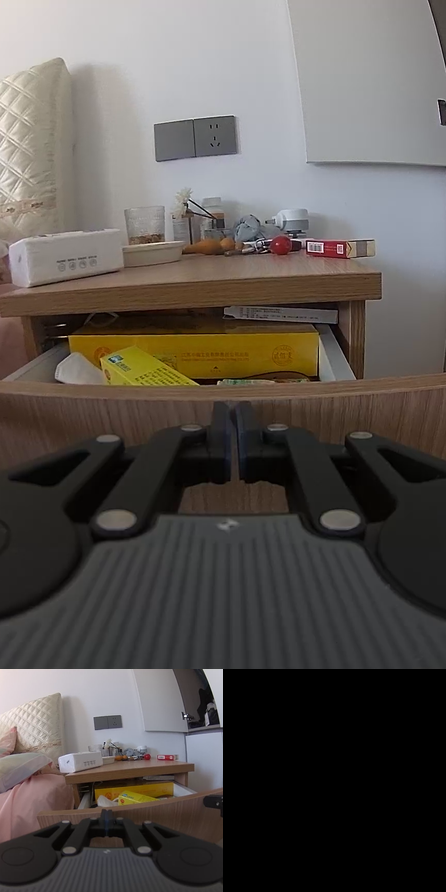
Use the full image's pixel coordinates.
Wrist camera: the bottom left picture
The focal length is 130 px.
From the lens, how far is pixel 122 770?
34.2 centimetres

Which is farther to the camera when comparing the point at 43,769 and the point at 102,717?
the point at 102,717

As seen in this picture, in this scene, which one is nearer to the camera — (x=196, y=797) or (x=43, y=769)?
(x=196, y=797)

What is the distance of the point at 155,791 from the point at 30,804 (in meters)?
0.365

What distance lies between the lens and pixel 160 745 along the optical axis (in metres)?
0.801

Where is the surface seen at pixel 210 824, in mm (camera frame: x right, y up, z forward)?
(193, -83, 178)

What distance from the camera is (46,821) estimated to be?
0.153 m

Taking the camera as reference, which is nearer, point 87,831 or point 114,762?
point 87,831

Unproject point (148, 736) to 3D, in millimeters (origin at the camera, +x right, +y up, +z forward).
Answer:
(248, 292, 783)

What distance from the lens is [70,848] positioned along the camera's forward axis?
58 mm

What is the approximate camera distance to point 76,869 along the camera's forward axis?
43mm

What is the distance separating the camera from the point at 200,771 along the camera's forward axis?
0.687 metres

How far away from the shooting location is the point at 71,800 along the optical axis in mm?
548

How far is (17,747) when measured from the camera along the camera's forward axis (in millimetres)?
578

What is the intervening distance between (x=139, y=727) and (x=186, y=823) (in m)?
0.726

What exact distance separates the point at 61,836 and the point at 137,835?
5.1cm

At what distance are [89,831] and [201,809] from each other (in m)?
0.190

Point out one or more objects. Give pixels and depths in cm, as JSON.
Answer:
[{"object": "red cigarette pack", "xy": [167, 757], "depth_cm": 49.9}, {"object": "pink cover", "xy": [6, 806], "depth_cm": 19.9}, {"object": "wall socket", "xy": [110, 722], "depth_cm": 74.4}, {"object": "white tissue pack", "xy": [79, 761], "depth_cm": 38.5}, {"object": "small yellow box", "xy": [133, 798], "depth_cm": 29.9}]
